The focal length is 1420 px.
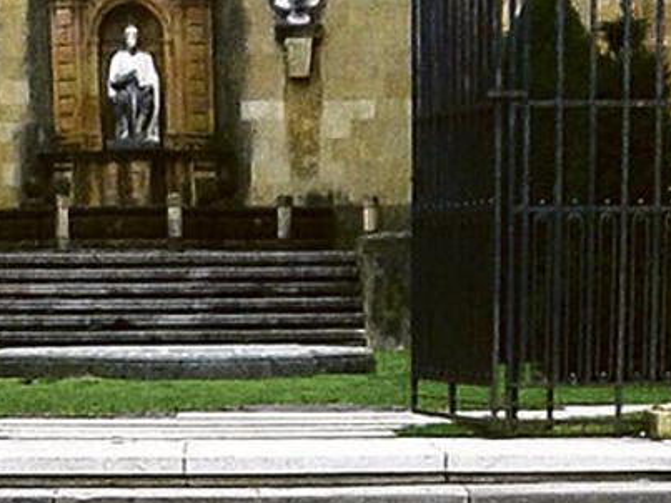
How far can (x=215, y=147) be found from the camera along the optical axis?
73.6 feet

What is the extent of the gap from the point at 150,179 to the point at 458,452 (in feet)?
49.9

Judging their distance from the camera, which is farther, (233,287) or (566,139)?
(233,287)

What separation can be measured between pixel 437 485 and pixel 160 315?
9.67 m

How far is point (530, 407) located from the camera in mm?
9337

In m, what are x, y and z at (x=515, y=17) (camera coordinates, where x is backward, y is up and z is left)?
(-8.64, 1.36, -1.02)

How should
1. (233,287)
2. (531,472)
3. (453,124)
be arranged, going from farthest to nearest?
(233,287), (453,124), (531,472)

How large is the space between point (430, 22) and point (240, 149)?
13.4m

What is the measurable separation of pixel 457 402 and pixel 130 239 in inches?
471

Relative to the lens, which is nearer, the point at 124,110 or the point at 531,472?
the point at 531,472

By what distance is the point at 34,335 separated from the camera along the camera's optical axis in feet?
52.6

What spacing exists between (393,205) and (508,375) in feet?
47.9

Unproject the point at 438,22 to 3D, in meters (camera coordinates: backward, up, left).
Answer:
(-9.44, 1.47, -0.64)

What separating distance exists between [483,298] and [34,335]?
8.57 m

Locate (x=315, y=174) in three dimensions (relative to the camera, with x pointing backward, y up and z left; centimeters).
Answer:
(-2296, 123, 34)

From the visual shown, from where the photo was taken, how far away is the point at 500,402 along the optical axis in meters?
9.61

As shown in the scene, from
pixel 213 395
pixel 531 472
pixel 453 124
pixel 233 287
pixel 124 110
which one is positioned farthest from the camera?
pixel 124 110

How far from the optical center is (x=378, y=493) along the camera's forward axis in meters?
7.01

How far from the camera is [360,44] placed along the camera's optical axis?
75.0 feet

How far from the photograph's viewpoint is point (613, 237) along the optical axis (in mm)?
9839

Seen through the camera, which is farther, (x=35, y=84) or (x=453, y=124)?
(x=35, y=84)

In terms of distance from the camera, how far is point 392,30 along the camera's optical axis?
22871mm

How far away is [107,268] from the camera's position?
59.0 feet
